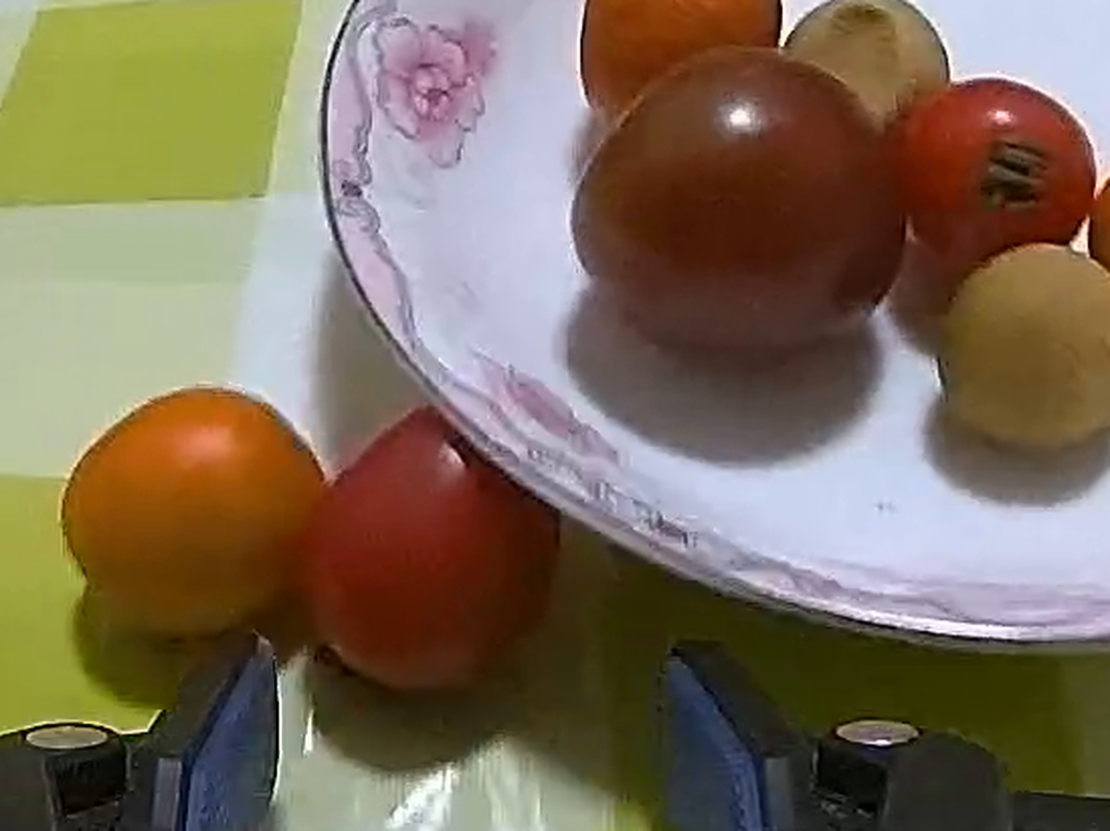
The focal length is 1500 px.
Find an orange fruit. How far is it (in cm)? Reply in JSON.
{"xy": [195, 512], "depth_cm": 17.6}
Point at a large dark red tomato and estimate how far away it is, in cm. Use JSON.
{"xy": [741, 199], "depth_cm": 17.6}
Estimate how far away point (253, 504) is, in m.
0.18
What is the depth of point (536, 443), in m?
0.17
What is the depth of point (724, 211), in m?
0.18
